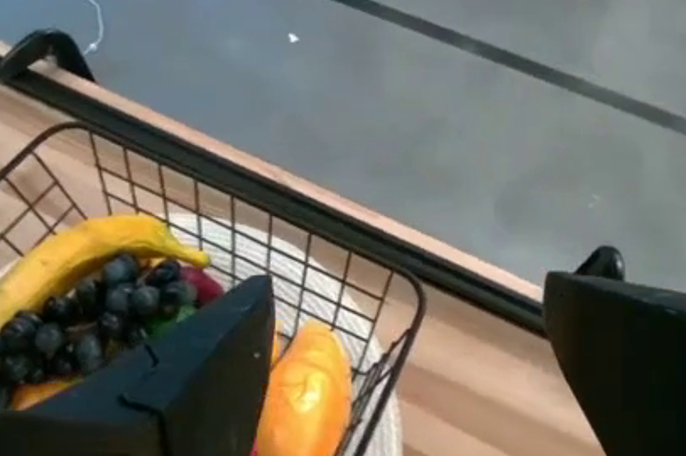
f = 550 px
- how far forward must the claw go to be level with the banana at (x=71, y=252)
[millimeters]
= 242
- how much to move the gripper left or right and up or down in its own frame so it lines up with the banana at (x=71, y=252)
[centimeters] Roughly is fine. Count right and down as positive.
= (-21, 11)
